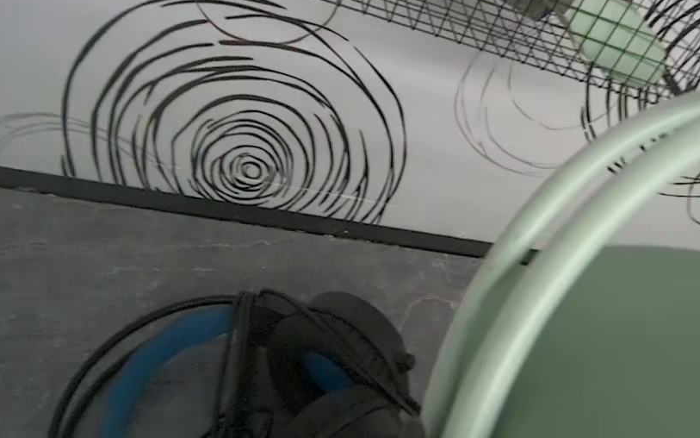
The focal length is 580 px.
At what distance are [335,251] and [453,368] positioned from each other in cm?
49.2

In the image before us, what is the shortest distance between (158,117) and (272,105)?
0.102 m

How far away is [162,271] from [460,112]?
0.974 feet

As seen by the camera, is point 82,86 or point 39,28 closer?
point 39,28

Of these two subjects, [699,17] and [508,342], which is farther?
[699,17]

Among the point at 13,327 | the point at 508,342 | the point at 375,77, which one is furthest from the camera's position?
the point at 375,77

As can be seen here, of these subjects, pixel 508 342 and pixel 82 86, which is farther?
pixel 82 86

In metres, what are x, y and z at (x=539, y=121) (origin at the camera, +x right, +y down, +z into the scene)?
(0.197, -0.094, 0.566)

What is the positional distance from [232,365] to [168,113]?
24.1 cm

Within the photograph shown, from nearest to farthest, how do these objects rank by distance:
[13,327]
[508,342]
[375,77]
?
1. [508,342]
2. [13,327]
3. [375,77]

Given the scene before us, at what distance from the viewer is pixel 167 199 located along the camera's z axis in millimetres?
601

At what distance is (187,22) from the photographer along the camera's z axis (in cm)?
50.0

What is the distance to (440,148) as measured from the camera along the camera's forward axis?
59.1cm

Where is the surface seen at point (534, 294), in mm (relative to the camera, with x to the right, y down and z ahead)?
(27, 10, 83)

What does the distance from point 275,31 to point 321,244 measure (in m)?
0.197

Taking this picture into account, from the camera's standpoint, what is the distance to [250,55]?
20.53 inches

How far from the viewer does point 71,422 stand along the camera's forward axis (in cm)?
44.0

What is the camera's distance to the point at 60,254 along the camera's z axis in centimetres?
51.8

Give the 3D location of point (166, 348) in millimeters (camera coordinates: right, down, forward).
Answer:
(-120, 78, 443)

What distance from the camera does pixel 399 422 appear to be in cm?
39.2

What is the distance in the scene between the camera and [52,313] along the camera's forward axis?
48.7cm

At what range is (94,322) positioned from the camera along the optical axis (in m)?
0.489

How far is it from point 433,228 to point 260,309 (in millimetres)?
256
